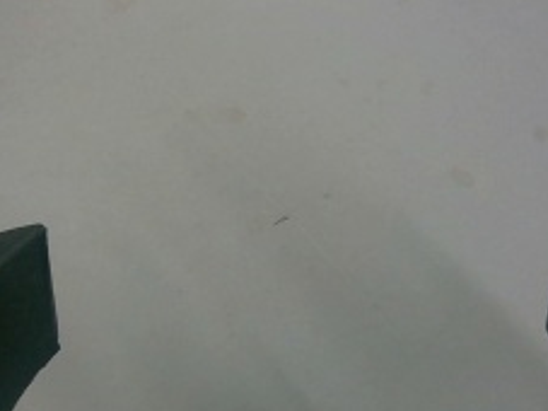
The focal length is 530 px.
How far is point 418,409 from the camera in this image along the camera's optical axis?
14.8 cm

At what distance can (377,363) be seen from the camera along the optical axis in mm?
155

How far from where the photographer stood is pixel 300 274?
0.551 feet

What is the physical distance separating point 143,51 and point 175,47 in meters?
0.013

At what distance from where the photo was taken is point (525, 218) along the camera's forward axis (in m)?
0.184

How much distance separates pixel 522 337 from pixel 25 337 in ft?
0.464

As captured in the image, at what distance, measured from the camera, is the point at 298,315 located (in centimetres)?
16.1

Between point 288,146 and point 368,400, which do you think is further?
point 288,146

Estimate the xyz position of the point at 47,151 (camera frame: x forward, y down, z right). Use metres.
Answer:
(0.188, -0.020, -0.083)

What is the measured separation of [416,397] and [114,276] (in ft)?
0.319

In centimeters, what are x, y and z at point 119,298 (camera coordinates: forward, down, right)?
(16.0, 2.9, -4.8)

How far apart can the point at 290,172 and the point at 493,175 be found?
0.074 m

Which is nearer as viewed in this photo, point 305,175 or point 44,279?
point 44,279

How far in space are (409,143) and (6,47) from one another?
0.556 ft

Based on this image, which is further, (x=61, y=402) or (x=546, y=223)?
(x=546, y=223)

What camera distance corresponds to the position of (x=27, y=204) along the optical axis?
17.6 cm

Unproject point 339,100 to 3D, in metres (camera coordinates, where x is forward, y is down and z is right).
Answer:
(0.209, -0.042, 0.026)

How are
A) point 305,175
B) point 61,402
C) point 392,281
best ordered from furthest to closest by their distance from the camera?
point 305,175 > point 392,281 > point 61,402

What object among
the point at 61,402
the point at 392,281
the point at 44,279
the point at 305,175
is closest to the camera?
the point at 44,279

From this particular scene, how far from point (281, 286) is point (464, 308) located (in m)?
0.058

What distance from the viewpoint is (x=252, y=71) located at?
216mm

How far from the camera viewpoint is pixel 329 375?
0.498ft

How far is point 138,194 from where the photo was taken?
0.593ft
